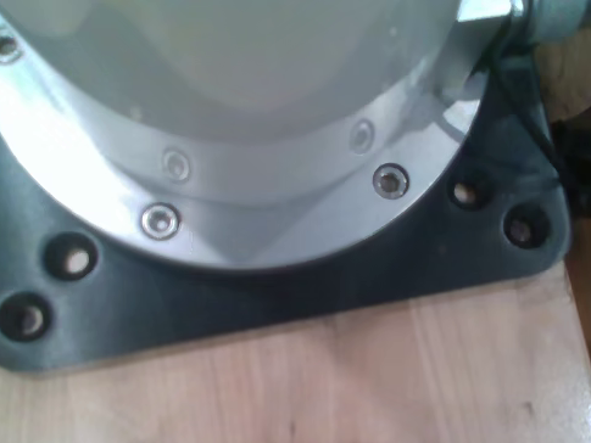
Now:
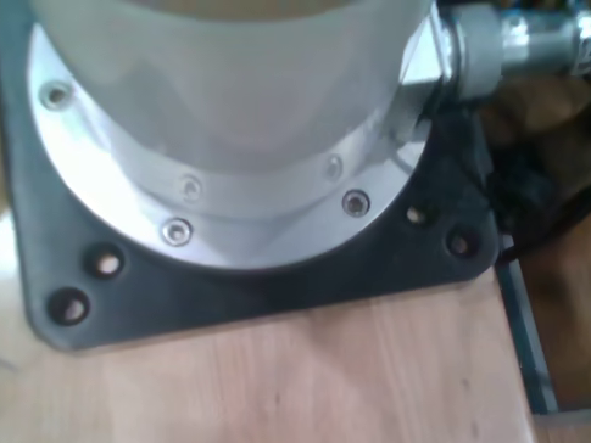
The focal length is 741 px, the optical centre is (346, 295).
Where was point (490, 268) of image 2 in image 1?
[559, 260]
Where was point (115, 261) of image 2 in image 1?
[84, 257]
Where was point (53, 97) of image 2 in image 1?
[0, 48]
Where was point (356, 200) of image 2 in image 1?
[391, 176]
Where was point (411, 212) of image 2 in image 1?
[458, 190]
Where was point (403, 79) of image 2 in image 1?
[460, 18]
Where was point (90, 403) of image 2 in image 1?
[56, 438]
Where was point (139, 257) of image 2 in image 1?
[114, 252]
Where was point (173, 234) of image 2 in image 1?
[156, 224]
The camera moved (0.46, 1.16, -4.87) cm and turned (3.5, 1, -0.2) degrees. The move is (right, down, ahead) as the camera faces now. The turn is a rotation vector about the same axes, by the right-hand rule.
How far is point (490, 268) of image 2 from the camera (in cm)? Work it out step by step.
Match in image 1: (559, 260)
Lens distortion: small
Corrected for the turn = (559, 260) rotated by (-3.5, -1, 0.2) degrees = (545, 306)
Disparity in x = 545 - 490 = 55 px
Pixels from centre = 545 - 346 = 199 px
Depth = (focal length * move right - pixels from centre * move ahead) / disparity = (741 * 0.46 - 199 * (-4.87)) / 55 = (340.86 - (-969.13)) / 55 = 1309.99 / 55 = 23.8 cm
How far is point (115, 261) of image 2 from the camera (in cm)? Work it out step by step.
Match in image 1: (84, 257)
Lens distortion: small
Corrected for the turn = (84, 257) rotated by (-3.5, -1, 0.2) degrees = (70, 301)
Disparity in x = 70 - 115 = -45 px
Pixels from centre = 70 - 346 = -276 px
Depth = (focal length * move right - pixels from centre * move ahead) / disparity = (741 * 0.46 - (-276) * (-4.87)) / (-45) = (340.86 - 1344.12) / (-45) = -1003.26 / (-45) = 22.3 cm
